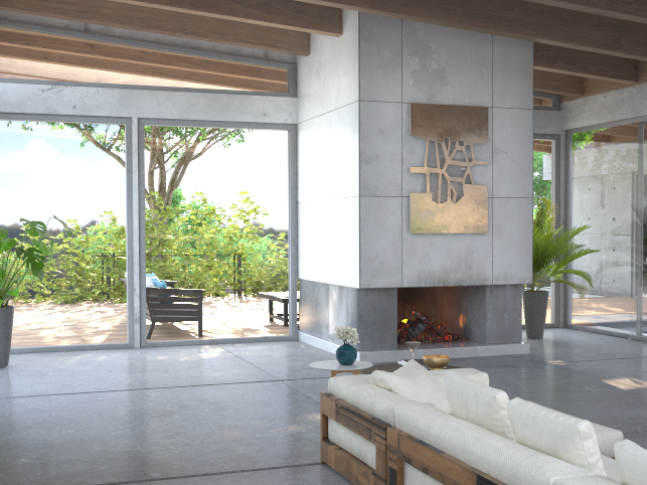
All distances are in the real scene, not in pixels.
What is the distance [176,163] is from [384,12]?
338 cm

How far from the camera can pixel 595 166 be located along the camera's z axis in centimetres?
1169

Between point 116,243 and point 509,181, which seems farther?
point 116,243

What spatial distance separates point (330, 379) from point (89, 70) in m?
6.42

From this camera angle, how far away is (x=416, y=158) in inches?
366

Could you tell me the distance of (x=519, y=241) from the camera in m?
9.70

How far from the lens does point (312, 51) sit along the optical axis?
412 inches

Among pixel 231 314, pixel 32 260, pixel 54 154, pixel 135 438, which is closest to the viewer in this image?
pixel 135 438

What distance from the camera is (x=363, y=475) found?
15.0 feet

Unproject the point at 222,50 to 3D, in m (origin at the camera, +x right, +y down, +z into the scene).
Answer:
(-1.21, -2.30, 10.81)

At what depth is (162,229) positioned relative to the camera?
34.7 feet

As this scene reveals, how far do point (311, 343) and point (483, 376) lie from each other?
213 inches

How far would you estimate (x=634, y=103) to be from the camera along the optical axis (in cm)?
1085

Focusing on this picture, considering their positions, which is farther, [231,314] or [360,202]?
[231,314]

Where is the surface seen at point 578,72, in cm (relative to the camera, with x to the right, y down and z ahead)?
(299, -199, 1047)

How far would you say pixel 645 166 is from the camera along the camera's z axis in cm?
1075

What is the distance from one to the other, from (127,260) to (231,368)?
2356 mm

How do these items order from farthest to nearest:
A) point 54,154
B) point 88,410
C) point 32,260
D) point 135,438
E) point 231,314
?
point 231,314 → point 54,154 → point 32,260 → point 88,410 → point 135,438

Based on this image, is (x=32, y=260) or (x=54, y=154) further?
(x=54, y=154)

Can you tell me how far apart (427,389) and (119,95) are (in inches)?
263

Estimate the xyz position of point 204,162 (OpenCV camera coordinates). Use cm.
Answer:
(-142, -96, 1074)

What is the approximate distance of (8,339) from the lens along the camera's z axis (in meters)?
8.96

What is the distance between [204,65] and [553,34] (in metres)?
4.10
